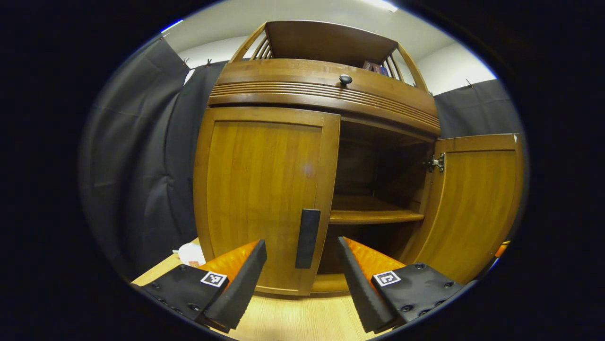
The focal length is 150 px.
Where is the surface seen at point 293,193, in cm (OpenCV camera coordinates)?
(-1.5, 4.5, 27.1)

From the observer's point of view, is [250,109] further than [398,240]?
No

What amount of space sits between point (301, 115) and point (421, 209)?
1.279 feet

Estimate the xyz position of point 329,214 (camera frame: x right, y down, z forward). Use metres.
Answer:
(0.052, 0.092, 0.274)

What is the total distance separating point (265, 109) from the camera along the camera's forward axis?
26.2 centimetres

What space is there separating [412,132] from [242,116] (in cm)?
38.2

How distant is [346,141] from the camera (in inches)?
23.31

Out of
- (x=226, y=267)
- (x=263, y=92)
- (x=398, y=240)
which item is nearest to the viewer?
(x=226, y=267)

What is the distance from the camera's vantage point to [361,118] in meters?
0.28

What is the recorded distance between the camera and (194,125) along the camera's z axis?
74.5 centimetres

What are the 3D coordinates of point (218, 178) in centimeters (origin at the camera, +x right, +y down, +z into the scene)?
(-16.4, 1.6, 26.3)

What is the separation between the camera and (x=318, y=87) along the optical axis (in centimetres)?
26.3

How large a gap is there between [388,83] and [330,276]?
655mm

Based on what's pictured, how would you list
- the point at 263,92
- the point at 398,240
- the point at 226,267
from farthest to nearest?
the point at 398,240 → the point at 263,92 → the point at 226,267

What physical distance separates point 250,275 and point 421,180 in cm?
43.8

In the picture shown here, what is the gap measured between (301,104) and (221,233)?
13.50 inches

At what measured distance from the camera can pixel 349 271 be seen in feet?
0.30

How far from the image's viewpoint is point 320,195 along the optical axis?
0.897 ft

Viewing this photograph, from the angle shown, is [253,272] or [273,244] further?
[273,244]

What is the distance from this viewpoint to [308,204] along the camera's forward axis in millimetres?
273

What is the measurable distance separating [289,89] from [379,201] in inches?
18.78

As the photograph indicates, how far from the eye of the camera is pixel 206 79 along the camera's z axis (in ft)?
2.41

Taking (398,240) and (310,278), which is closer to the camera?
(310,278)
